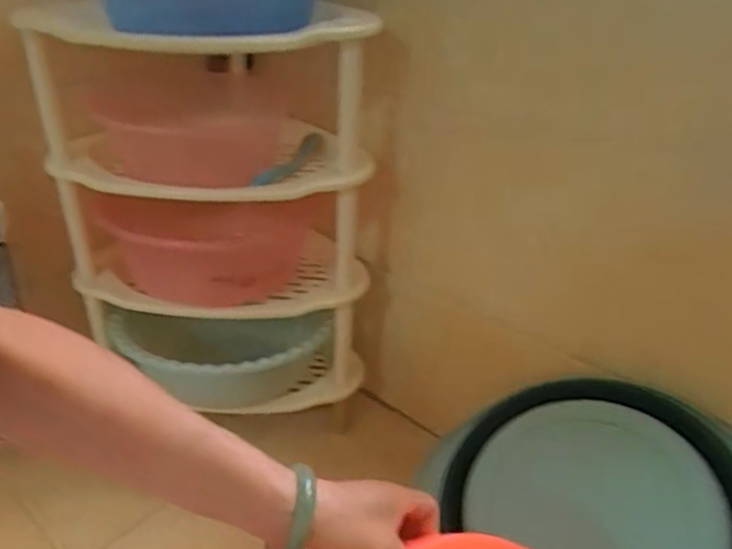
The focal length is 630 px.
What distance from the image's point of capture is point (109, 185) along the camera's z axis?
2.718 feet

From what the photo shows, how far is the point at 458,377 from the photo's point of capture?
42.59 inches

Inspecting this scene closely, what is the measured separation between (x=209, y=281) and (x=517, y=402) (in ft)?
1.50

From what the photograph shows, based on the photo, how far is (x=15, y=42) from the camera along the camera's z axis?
2.581 ft

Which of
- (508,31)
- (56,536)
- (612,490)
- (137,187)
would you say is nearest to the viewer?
(508,31)

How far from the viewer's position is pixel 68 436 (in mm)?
373

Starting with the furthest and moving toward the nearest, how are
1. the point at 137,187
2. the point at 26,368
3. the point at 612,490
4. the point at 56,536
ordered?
the point at 56,536
the point at 137,187
the point at 612,490
the point at 26,368

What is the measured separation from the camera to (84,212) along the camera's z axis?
34.90 inches

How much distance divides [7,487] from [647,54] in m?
1.06

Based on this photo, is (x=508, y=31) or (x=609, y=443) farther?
(x=609, y=443)

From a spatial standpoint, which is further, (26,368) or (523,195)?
(523,195)

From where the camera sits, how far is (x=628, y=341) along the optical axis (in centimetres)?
84.8

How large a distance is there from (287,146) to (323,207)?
12.7 centimetres

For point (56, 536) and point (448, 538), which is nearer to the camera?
point (448, 538)

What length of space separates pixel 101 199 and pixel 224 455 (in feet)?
1.90

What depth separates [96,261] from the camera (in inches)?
38.25

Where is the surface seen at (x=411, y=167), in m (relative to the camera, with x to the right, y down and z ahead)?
(0.067, -0.159, 0.937)

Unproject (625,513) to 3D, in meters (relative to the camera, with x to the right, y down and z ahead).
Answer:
(0.283, 0.262, 0.700)

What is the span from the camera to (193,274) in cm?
88.7

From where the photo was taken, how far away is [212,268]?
2.868 feet

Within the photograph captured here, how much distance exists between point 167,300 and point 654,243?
2.213ft

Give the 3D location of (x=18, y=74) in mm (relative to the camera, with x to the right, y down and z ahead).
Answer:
(-463, -267, 818)

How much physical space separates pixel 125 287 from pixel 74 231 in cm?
11.1
